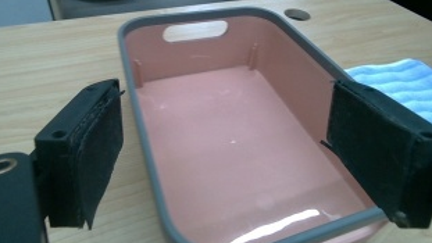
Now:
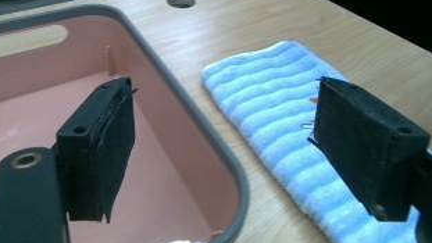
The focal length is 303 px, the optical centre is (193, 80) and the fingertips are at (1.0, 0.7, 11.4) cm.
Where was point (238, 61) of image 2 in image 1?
[366, 71]
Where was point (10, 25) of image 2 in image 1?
[191, 17]
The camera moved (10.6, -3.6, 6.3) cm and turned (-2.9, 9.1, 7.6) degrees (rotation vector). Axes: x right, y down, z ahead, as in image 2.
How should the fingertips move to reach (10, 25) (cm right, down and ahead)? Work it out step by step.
In image 1: (191, 17)
Lens distortion: small
With the camera's turn undone = (191, 17) rotated by (2.9, -9.1, -7.6) degrees = (133, 4)
Disparity in x = 133 - 10 = 123 px
Pixels from centre = 133 - 193 = -60 px
Depth = (focal length * move right - pixels from centre * move ahead) / disparity = (303 * 10.6 - (-60) * 6.3) / 123 = (3211.8 - (-378)) / 123 = 3589.8 / 123 = 29.2 cm
Right of the camera ≈ -17.8 cm
Down from the camera ≈ -5.4 cm
From the fingertips = (right, down, depth) - fingertips = (-17.8, -5.4, 29.2) - (1.0, 0.7, 11.4) = (-18.8, -6.1, 17.8) cm
Between the fingers? no
